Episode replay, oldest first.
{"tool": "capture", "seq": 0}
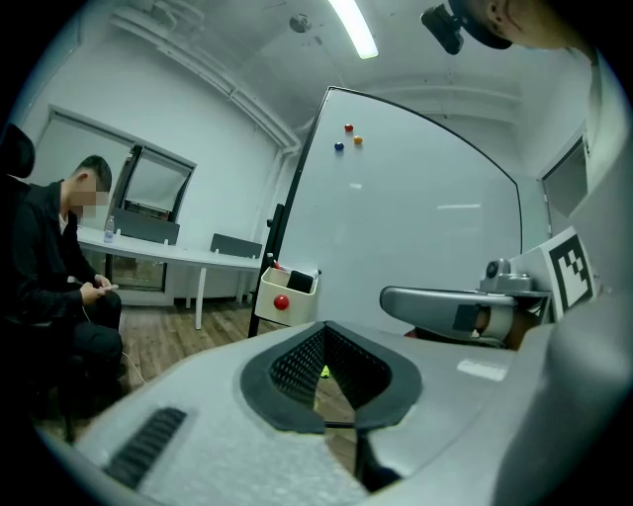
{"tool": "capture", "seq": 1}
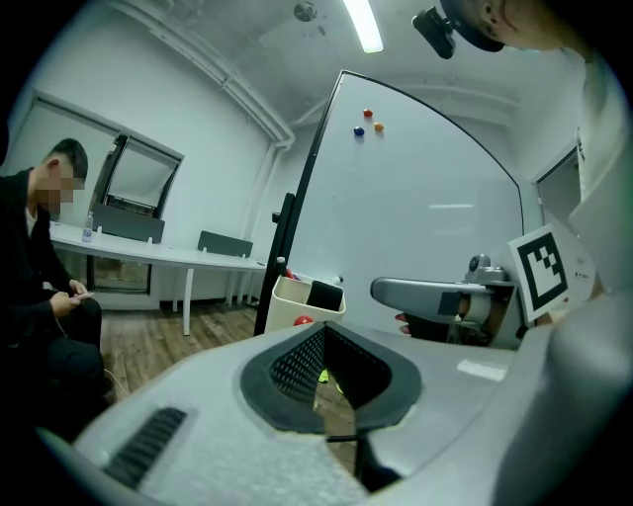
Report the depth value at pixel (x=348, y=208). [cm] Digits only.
32.7
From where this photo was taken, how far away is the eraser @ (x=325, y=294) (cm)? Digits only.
23.4
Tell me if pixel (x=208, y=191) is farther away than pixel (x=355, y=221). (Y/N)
Y.
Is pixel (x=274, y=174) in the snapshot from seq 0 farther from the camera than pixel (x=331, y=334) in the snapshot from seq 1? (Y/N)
Y.
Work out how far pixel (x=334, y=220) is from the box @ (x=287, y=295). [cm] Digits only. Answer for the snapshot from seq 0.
23.2
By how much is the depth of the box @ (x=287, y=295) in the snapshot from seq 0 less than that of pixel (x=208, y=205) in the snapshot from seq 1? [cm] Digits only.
131.0
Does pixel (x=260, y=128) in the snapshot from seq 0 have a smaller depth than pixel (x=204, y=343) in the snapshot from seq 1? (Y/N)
N.
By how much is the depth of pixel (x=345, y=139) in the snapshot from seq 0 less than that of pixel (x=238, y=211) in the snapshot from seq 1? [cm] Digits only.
160.5
